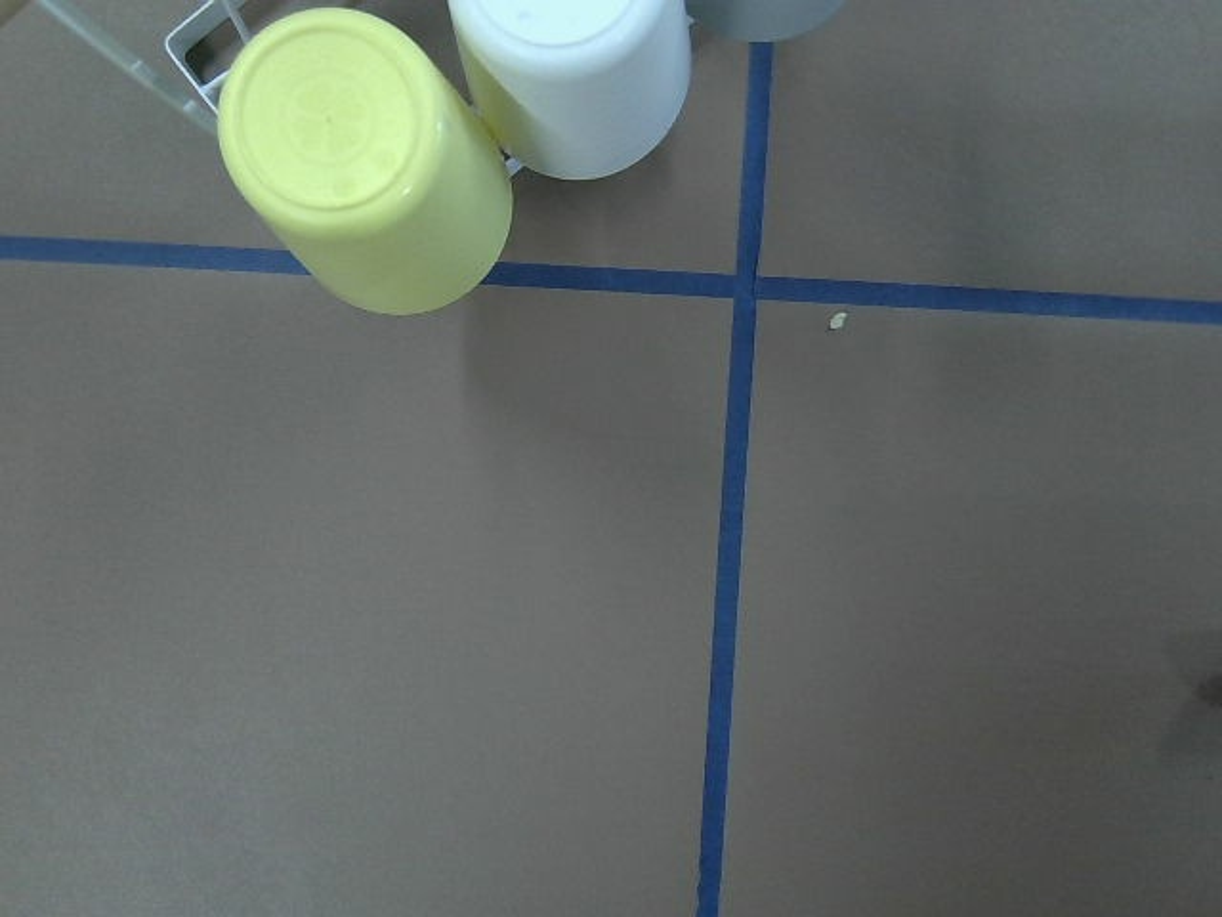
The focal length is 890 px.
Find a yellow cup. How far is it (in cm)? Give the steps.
Location: (358, 153)
Edge pixels: (277, 234), (452, 88)
Apparent span = sqrt((452 - 277)^2 + (234 - 88)^2) = 228 px
Real span ≈ 5.8 cm
Distance from the camera = focal length * real span / apparent span = 890 * 5.8 / 228 = 22.6 cm
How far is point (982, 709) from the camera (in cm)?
38.1
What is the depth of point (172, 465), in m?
0.380
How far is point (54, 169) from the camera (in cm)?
37.6
